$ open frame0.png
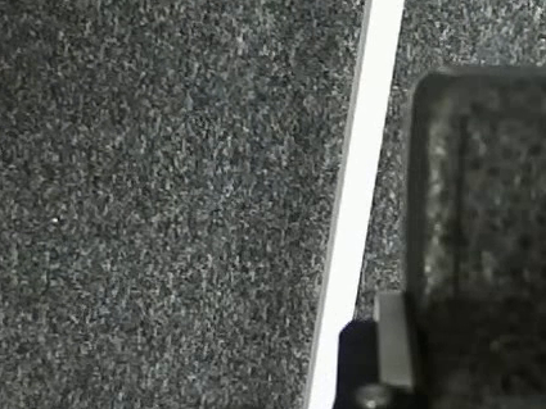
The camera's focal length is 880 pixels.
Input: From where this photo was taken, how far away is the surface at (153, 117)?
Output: About 969 millimeters from the camera.
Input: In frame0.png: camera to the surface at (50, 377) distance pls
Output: Its depth is about 1003 millimeters.
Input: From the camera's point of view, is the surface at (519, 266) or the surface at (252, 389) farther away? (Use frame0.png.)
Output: The surface at (252, 389) is more distant.
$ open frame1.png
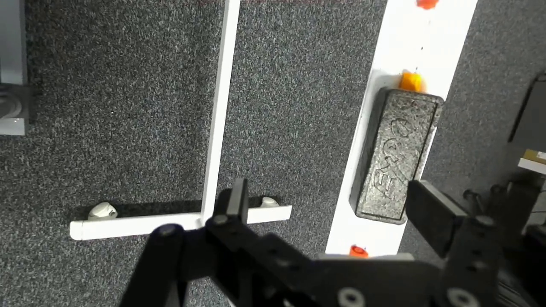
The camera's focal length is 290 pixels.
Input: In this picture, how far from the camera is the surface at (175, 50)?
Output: It's 901 millimeters away.
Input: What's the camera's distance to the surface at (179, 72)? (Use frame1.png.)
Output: Somewhere near 926 millimeters.
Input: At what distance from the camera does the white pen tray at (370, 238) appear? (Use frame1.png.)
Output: Somewhere near 329 millimeters.
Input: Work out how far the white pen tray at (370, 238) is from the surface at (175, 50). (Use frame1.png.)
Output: They're about 812 millimeters apart.
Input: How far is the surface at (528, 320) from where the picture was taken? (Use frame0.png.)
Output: The camera is 147 millimeters from the surface at (528, 320).
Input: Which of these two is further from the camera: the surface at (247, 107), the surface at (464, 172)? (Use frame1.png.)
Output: The surface at (464, 172), I'd say.
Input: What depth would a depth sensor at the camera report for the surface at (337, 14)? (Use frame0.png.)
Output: The surface at (337, 14) sits about 969 millimeters away.
